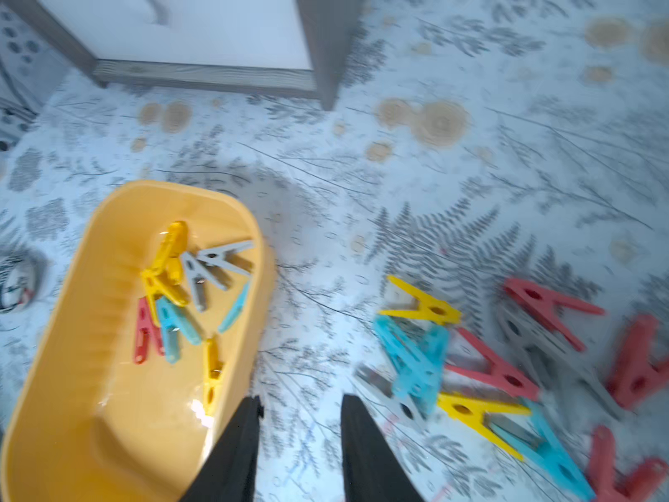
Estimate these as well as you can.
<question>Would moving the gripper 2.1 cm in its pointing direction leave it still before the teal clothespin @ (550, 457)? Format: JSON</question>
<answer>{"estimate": true}</answer>
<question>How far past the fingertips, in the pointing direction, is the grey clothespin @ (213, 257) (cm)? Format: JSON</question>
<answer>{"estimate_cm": 16.7}</answer>
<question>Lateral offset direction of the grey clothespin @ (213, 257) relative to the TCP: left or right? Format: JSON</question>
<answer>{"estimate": "left"}</answer>
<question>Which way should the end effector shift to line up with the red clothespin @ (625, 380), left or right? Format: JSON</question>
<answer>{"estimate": "right"}</answer>
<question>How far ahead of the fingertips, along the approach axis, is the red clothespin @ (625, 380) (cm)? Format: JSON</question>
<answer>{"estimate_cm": 5.8}</answer>
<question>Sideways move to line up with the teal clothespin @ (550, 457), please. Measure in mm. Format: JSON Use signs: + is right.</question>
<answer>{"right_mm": 151}</answer>
